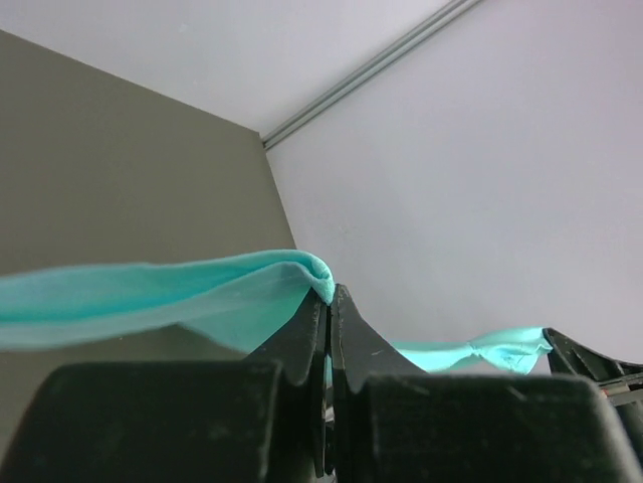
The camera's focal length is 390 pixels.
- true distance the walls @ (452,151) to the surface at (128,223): 675 mm
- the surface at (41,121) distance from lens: 594 mm
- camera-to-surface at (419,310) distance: 907 mm
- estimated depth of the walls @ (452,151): 877 mm
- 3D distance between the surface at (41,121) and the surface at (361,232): 679 mm
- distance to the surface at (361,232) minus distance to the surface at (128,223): 350 mm
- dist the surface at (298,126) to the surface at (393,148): 296 mm
